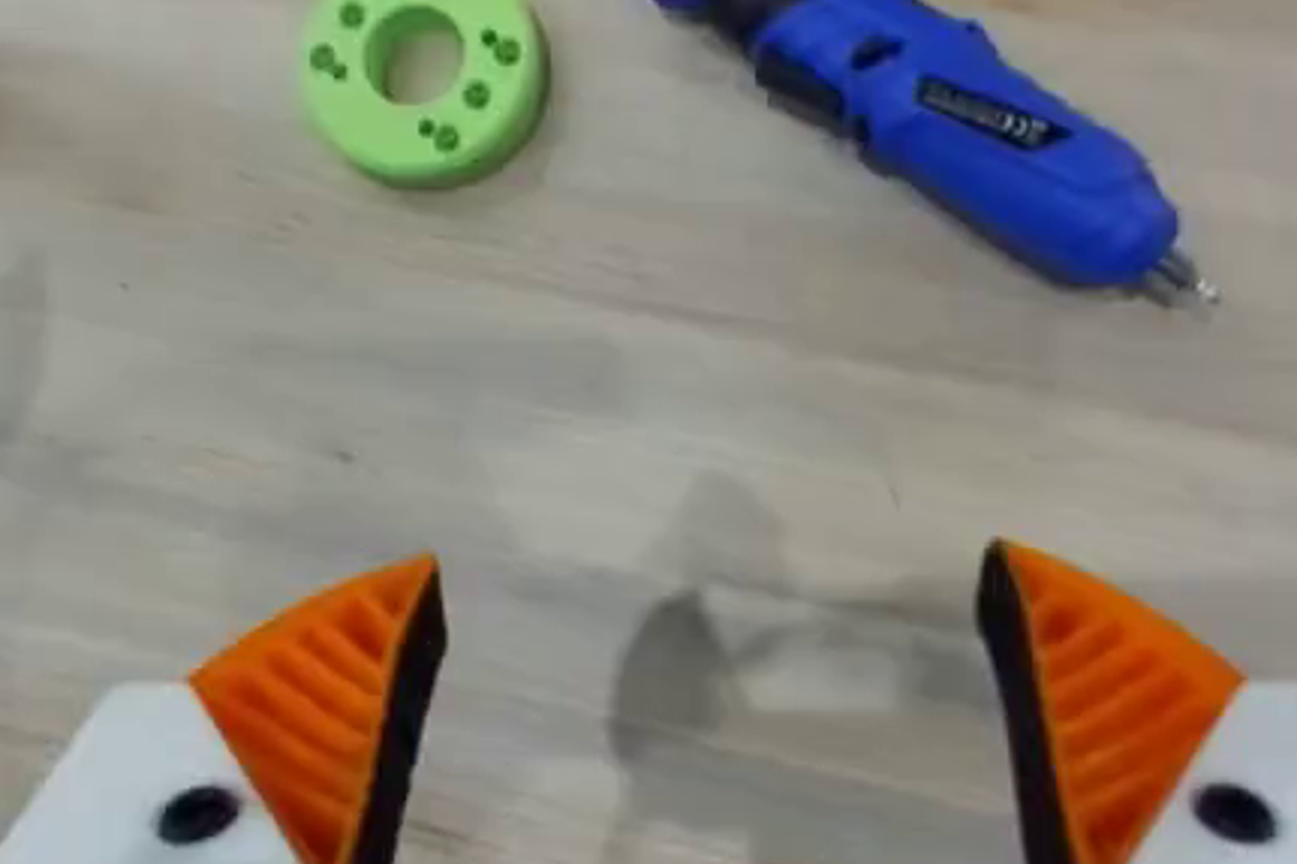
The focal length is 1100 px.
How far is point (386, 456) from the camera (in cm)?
41.2
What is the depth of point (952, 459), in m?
0.39
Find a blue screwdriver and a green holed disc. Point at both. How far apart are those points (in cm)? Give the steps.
Blue screwdriver: at (883, 67), depth: about 36.9 cm
Green holed disc: at (434, 142), depth: about 40.1 cm
Difference across the image: about 15.8 cm
Depth difference = 40.1 - 36.9 = 3.2 cm
Total distance = sqrt(difference across the image^2 + depth difference^2) = sqrt(15.8^2 + 3.2^2) = 16.1 cm
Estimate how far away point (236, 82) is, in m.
0.43
